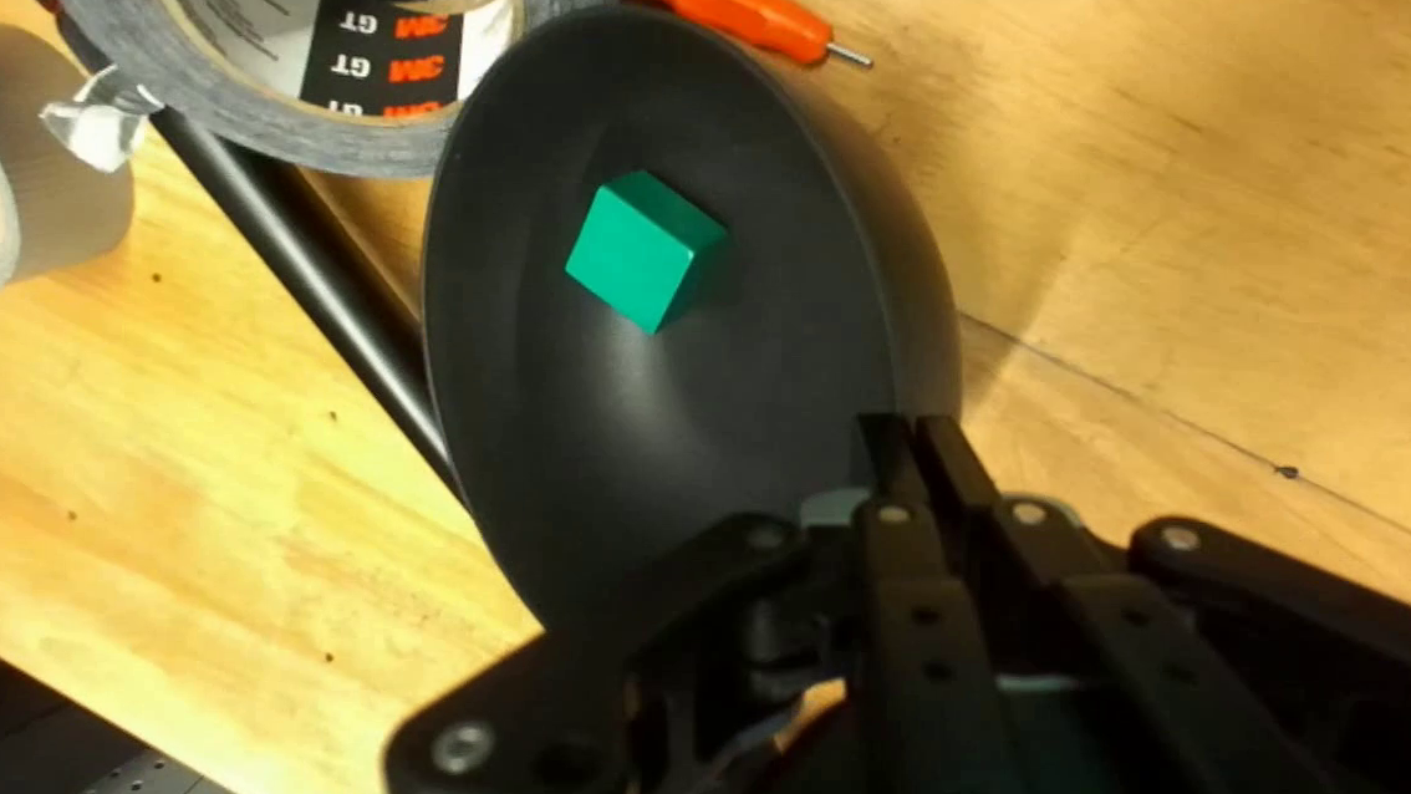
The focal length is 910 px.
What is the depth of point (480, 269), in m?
0.253
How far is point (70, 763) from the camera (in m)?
0.727
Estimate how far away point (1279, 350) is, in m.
0.269
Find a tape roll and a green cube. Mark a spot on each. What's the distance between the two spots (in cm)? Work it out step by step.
Tape roll: pixel (36, 210), depth: about 34.8 cm
Green cube: pixel (650, 238), depth: about 23.6 cm
Difference in the image plane: about 24.6 cm
Depth difference = 34.8 - 23.6 = 11.2 cm
Total distance = sqrt(difference in the image plane^2 + depth difference^2) = sqrt(24.6^2 + 11.2^2) = 27.0 cm
